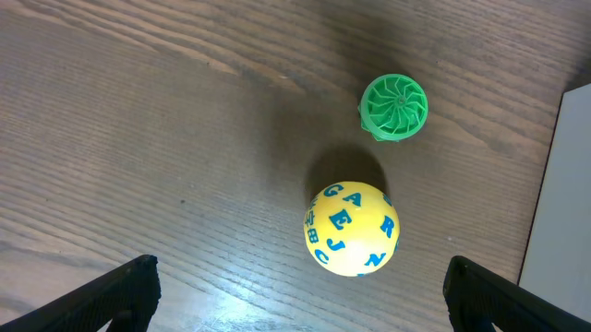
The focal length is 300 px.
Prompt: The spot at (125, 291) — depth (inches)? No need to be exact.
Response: 3

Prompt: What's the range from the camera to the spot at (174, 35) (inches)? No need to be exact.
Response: 10

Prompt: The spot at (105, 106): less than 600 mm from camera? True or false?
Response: true

